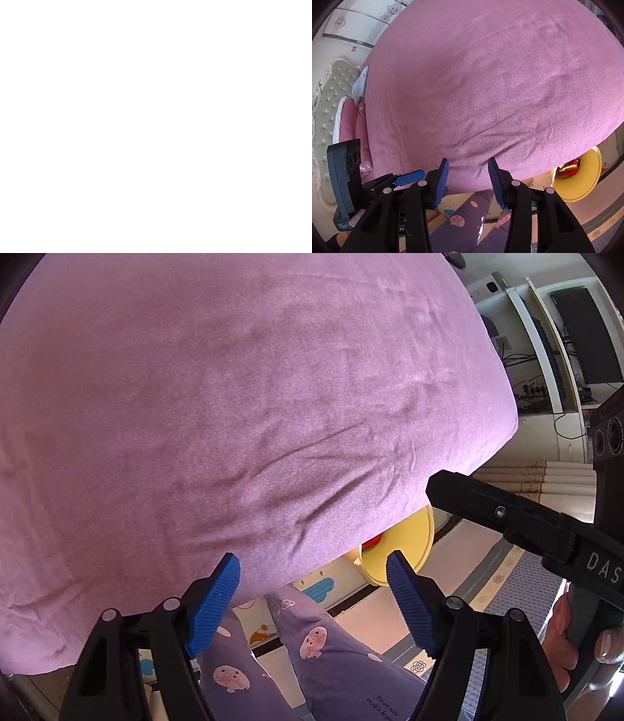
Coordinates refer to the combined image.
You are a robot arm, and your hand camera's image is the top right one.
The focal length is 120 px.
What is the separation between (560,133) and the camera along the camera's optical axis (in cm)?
18.2

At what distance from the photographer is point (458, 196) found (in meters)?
0.88

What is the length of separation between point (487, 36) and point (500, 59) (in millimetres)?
101

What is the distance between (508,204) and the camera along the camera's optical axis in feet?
0.21

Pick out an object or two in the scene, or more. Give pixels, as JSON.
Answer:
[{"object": "yellow trash bin", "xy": [585, 175]}, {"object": "padded headboard", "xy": [327, 101]}]

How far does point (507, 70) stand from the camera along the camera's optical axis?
0.24m

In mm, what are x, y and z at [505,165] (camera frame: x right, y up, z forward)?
(79, -72, 236)

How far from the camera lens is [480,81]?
0.27 m

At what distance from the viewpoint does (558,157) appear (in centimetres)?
19.4

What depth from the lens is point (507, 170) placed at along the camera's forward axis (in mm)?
237

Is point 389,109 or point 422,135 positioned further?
point 389,109

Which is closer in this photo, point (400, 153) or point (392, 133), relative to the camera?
point (400, 153)

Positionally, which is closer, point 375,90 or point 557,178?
point 557,178

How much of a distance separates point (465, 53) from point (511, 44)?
0.439 feet

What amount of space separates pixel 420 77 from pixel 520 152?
39.7 cm

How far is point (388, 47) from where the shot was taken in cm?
63.0

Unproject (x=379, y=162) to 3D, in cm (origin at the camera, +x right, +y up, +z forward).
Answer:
(-56.7, -20.6, 59.8)

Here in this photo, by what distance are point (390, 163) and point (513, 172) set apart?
0.57 metres
